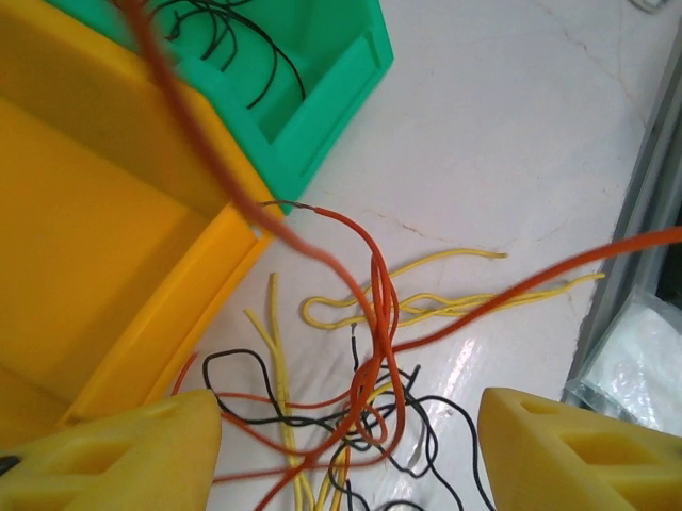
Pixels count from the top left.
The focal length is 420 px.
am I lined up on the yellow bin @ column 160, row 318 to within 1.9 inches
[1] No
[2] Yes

1

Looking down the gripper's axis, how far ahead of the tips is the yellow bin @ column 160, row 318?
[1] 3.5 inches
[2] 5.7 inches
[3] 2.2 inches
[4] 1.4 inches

3

